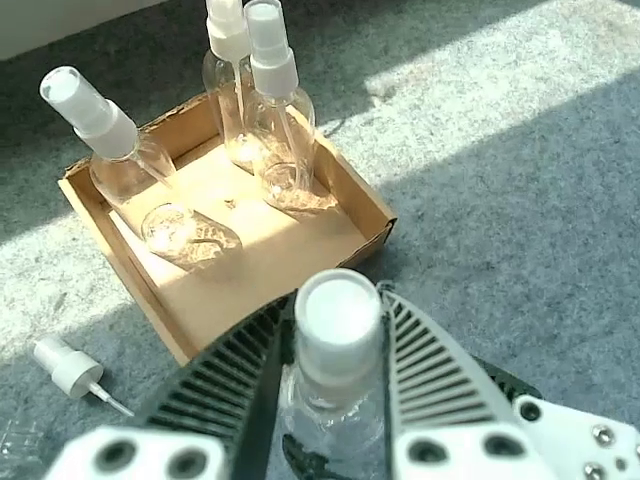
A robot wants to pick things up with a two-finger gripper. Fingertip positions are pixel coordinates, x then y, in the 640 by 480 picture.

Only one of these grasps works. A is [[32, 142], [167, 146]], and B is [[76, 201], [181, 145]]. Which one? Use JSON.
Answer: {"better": "A", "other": "misses"}

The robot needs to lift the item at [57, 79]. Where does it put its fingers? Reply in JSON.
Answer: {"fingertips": [[35, 173], [158, 88]]}

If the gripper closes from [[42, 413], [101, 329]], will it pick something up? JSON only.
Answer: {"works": true}

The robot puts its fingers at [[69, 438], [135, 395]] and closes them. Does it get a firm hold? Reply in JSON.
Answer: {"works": false, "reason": "misses"}

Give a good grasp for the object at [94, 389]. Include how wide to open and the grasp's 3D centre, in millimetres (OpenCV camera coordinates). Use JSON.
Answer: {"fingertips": [[46, 403], [98, 336]], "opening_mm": 45, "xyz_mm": [-147, 77, 271]}

